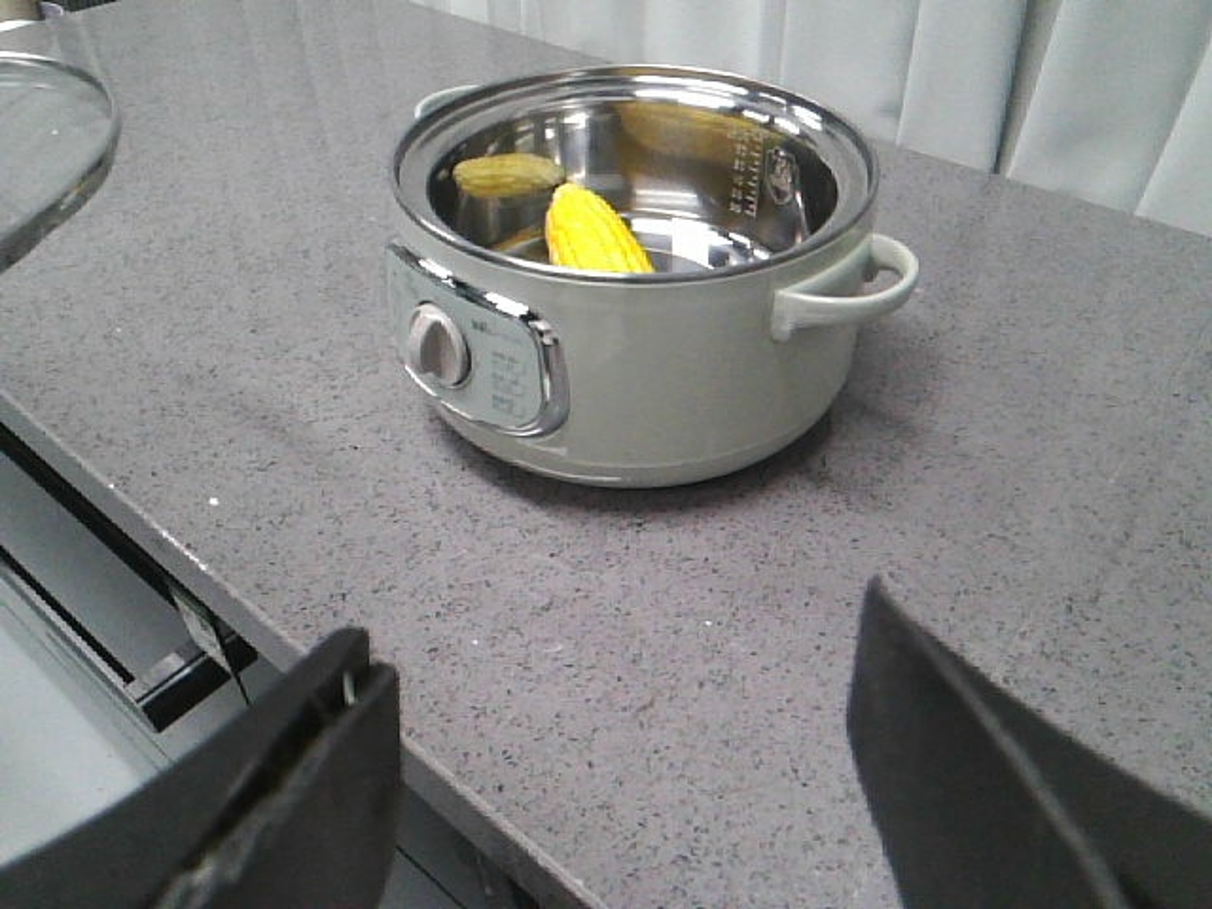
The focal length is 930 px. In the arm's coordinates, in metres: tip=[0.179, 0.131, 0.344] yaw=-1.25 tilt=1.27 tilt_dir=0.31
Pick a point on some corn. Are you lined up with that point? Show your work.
Corn: at (495, 175)
Where the gripper would land, going straight down: below the picture
Offset right in the picture ≈ -0.061 m
Offset up in the picture ≈ 0.431 m
Picture right, in the arm's axes = (cos(yaw), sin(yaw)) = (cos(-1.25), sin(-1.25)) = (0.315, -0.949)
Picture up, in the arm's axes = (-sin(yaw), cos(yaw)) = (0.949, 0.315)
Move = offset right × picture right + offset up × picture up = -0.061 × (0.315, -0.949) + 0.431 × (0.949, 0.315) = (0.390, 0.194) m
Goal = tip + move = (0.179, 0.131) + (0.390, 0.194) = (0.569, 0.325) m
Length of the move = √(0.390² + 0.194²) = 0.436 m
Lined up (within 0.02 m)? 0.436 ≥ 0.02, so no
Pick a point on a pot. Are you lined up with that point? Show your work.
Pot: at (671, 377)
Where the gripper would land, going straight down: below the picture
Offset right in the picture ≈ 0.027 m
Offset up in the picture ≈ 0.260 m
Picture right, in the arm's axes = (cos(yaw), sin(yaw)) = (cos(-1.25), sin(-1.25)) = (0.315, -0.949)
Picture up, in the arm's axes = (-sin(yaw), cos(yaw)) = (0.949, 0.315)
Move = offset right × picture right + offset up × picture up = 0.027 × (0.315, -0.949) + 0.260 × (0.949, 0.315) = (0.255, 0.056) m
Goal = tip + move = (0.179, 0.131) + (0.255, 0.056) = (0.434, 0.187) m
Length of the move = √(0.255² + 0.056²) = 0.261 m
Lined up (within 0.02 m)? 0.261 ≥ 0.02, so no
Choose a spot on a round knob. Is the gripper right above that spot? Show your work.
Round knob: at (436, 351)
Where the gripper would land, going straight down: below the picture
Offset right in the picture ≈ -0.077 m
Offset up in the picture ≈ 0.284 m
Picture right, in the arm's axes = (cos(yaw), sin(yaw)) = (cos(-1.25), sin(-1.25)) = (0.315, -0.949)
Picture up, in the arm's axes = (-sin(yaw), cos(yaw)) = (0.949, 0.315)
Move = offset right × picture right + offset up × picture up = -0.077 × (0.315, -0.949) + 0.284 × (0.949, 0.315) = (0.245, 0.163) m
Goal = tip + move = (0.179, 0.131) + (0.245, 0.163) = (0.424, 0.294) m
Length of the move = √(0.245² + 0.163²) = 0.294 m
Lined up (within 0.02 m)? 0.294 ≥ 0.02, so no
